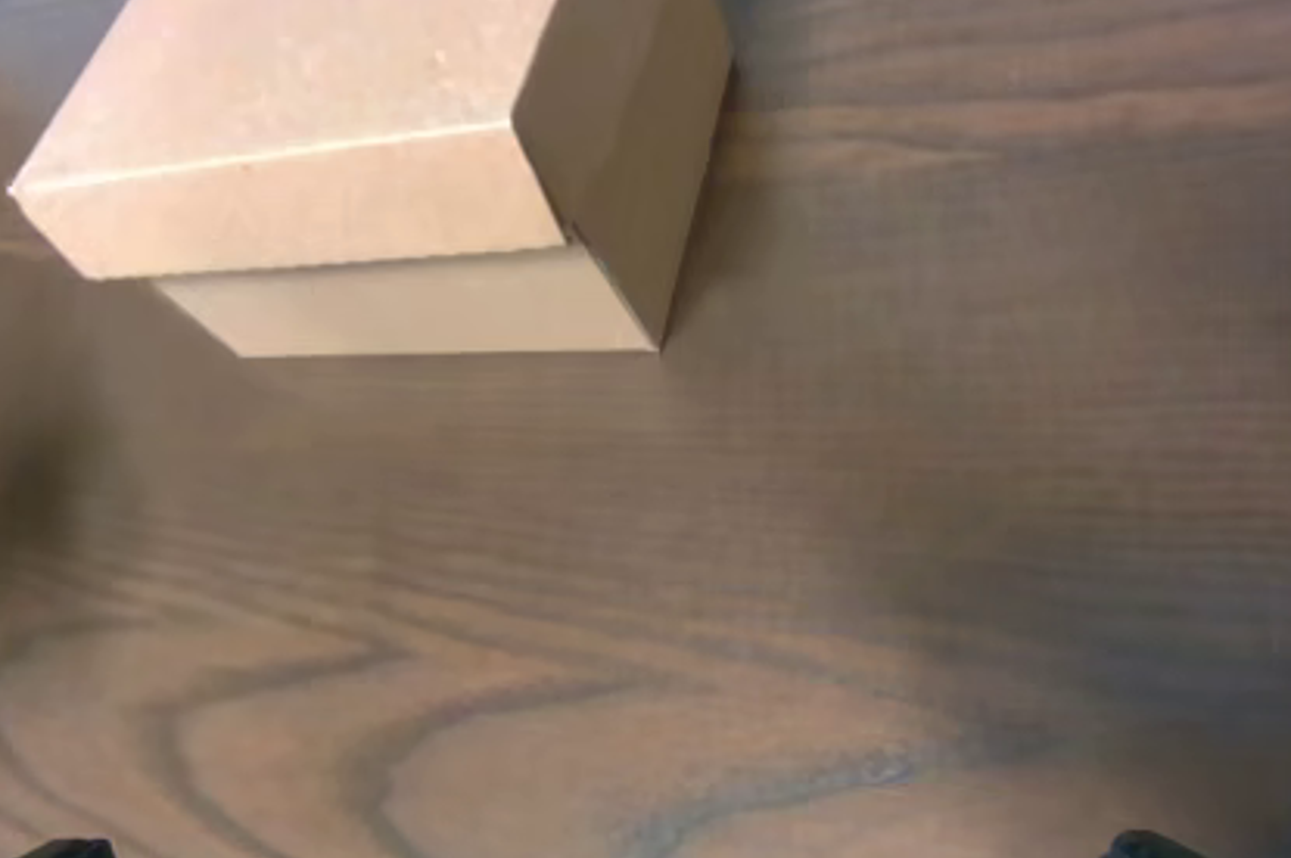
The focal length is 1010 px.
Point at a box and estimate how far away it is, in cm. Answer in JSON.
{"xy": [384, 163], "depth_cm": 27.0}
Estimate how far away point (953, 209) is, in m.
0.312
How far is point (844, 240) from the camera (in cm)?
32.4
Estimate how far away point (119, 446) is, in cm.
43.5
